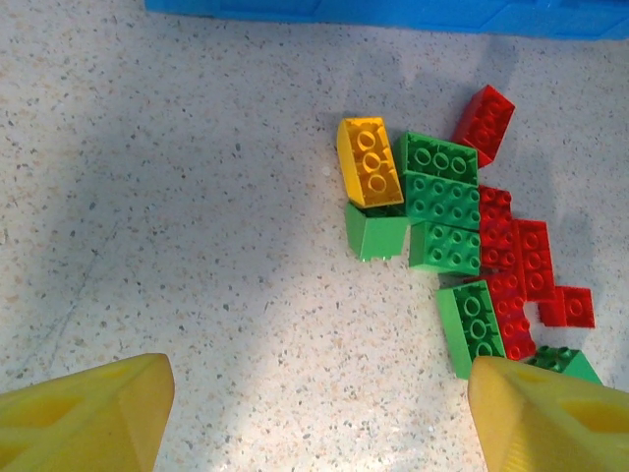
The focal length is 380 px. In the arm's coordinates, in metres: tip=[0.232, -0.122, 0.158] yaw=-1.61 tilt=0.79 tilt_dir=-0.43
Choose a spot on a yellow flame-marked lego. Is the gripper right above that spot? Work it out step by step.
Yellow flame-marked lego: at (368, 166)
Going straight down, the gripper lands at: (230, 348)
Error right in the picture ≈ 0.084 m
Error up in the picture ≈ 0.122 m
Picture right, in the arm's axes = (cos(yaw), sin(yaw)) = (cos(-1.61), sin(-1.61)) = (-0.039, -0.999)
Picture up, in the arm's axes = (-sin(yaw), cos(yaw)) = (0.999, -0.039)
Move = error right × picture right + error up × picture up = 0.084 × (-0.039, -0.999) + 0.122 × (0.999, -0.039) = (0.119, -0.089) m
New position = tip + move = (0.232, -0.122) + (0.119, -0.089) = (0.351, -0.211) m
Length of the move = √(0.119² + (-0.089)²) = 0.149 m
Lined up (within 0.02 m)? 0.149 ≥ 0.02, so no
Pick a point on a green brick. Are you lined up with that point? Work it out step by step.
Green brick: at (466, 309)
Going straight down, the gripper lands at: (230, 348)
Error right in the picture ≈ 0.157 m
Error up in the picture ≈ 0.027 m
Picture right, in the arm's axes = (cos(yaw), sin(yaw)) = (cos(-1.61), sin(-1.61)) = (-0.039, -0.999)
Picture up, in the arm's axes = (-sin(yaw), cos(yaw)) = (0.999, -0.039)
Move = error right × picture right + error up × picture up = 0.157 × (-0.039, -0.999) + 0.027 × (0.999, -0.039) = (0.021, -0.158) m
New position = tip + move = (0.232, -0.122) + (0.021, -0.158) = (0.253, -0.280) m
Length of the move = √(0.021² + (-0.158)²) = 0.159 m
Lined up (within 0.02 m)? 0.159 ≥ 0.02, so no
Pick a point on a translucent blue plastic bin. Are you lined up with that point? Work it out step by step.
Translucent blue plastic bin: at (551, 19)
Going straight down, the gripper lands at: (230, 348)
Error right in the picture ≈ 0.250 m
Error up in the picture ≈ 0.275 m
Picture right, in the arm's axes = (cos(yaw), sin(yaw)) = (cos(-1.61), sin(-1.61)) = (-0.039, -0.999)
Picture up, in the arm's axes = (-sin(yaw), cos(yaw)) = (0.999, -0.039)
Move = error right × picture right + error up × picture up = 0.250 × (-0.039, -0.999) + 0.275 × (0.999, -0.039) = (0.265, -0.260) m
New position = tip + move = (0.232, -0.122) + (0.265, -0.260) = (0.497, -0.382) m
Length of the move = √(0.265² + (-0.260)²) = 0.371 m
Lined up (within 0.02 m)? 0.371 ≥ 0.02, so no
